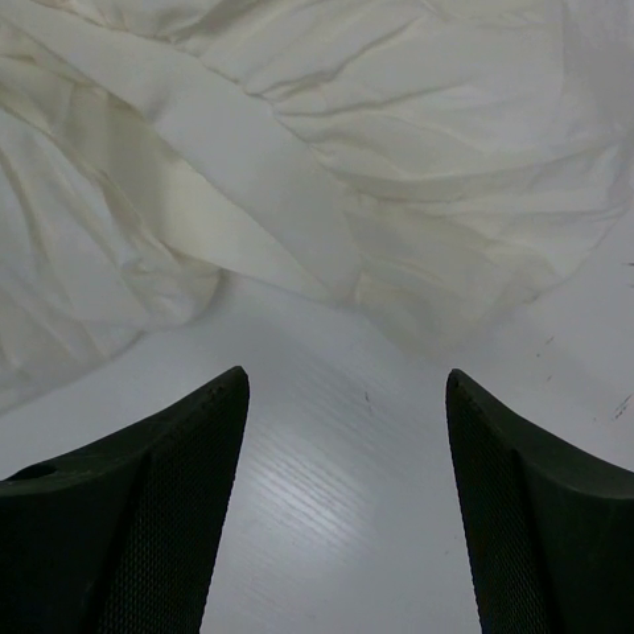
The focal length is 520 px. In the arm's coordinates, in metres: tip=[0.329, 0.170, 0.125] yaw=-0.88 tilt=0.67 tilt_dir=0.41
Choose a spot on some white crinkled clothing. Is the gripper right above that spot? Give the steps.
White crinkled clothing: pixel (414, 161)
Going straight down, the gripper lands at: (306, 301)
Offset right in the image ≈ 0.035 m
Offset up in the image ≈ 0.063 m
Image right, in the arm's axes = (cos(yaw), sin(yaw)) = (cos(-0.88), sin(-0.88)) = (0.637, -0.771)
Image up, in the arm's axes = (-sin(yaw), cos(yaw)) = (0.771, 0.637)
Move = offset right × image right + offset up × image up = 0.035 × (0.637, -0.771) + 0.063 × (0.771, 0.637) = (0.071, 0.013) m
Target = tip + move = (0.329, 0.170) + (0.071, 0.013) = (0.400, 0.183) m
Length of the move = √(0.071² + 0.013²) = 0.072 m
Lined up (within 0.02 m)? 0.072 ≥ 0.02, so no
